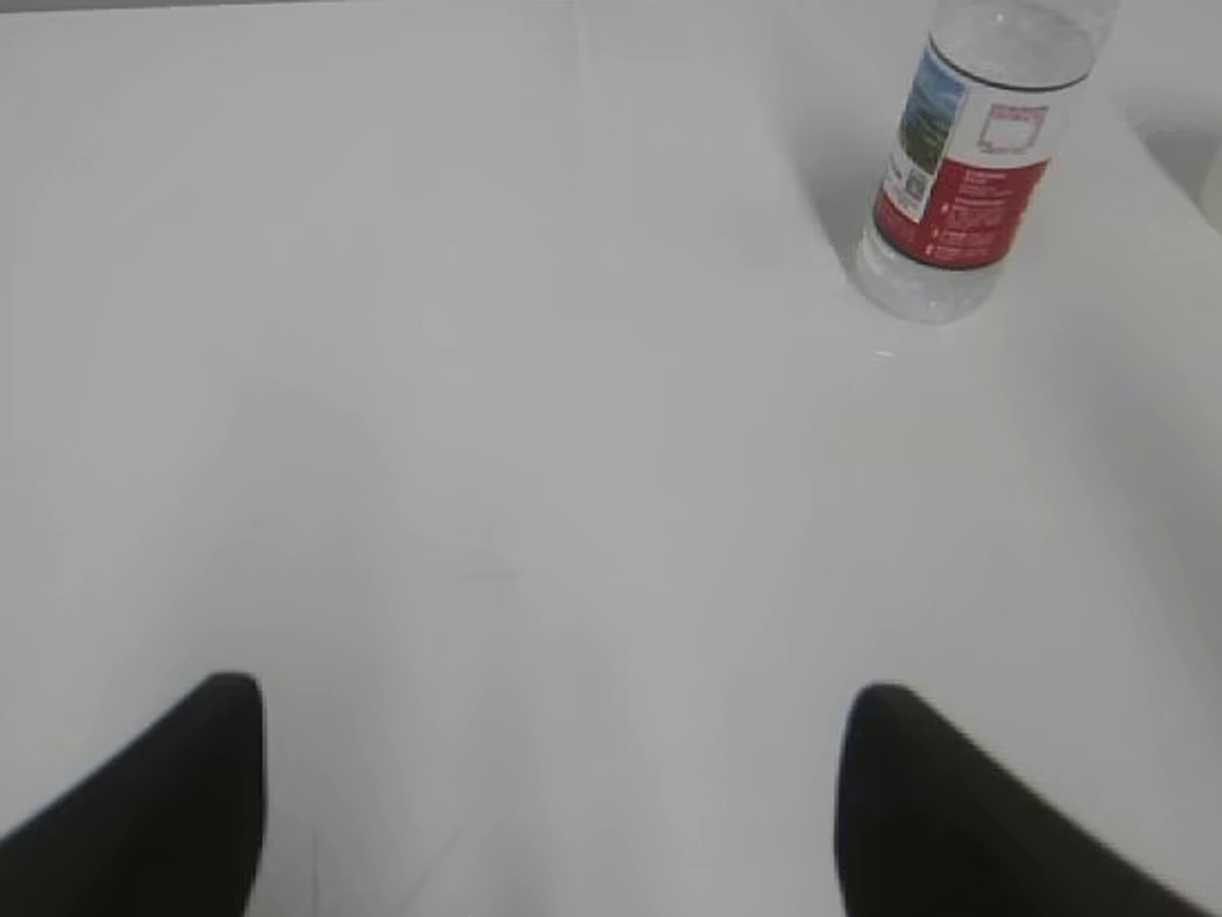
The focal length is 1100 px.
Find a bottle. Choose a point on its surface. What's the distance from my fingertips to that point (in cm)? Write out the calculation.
Where the fingertips would meet: at (563, 728), depth ≈ 12.0 cm
Bottle: at (1028, 5), depth ≈ 38.1 cm
Ahead = object depth - fingertip depth = 38.1 - 12.0 = 26.1 cm
Right of the fingertips ≈ 16.4 cm
Down from the fingertips ≈ -18.0 cm
Distance = √(ahead² + right² + down²) = √(26.1² + 16.4² + (-18.0)²) = 35.7 cm
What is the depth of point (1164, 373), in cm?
46.2
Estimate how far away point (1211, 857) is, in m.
0.33
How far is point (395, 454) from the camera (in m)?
0.43
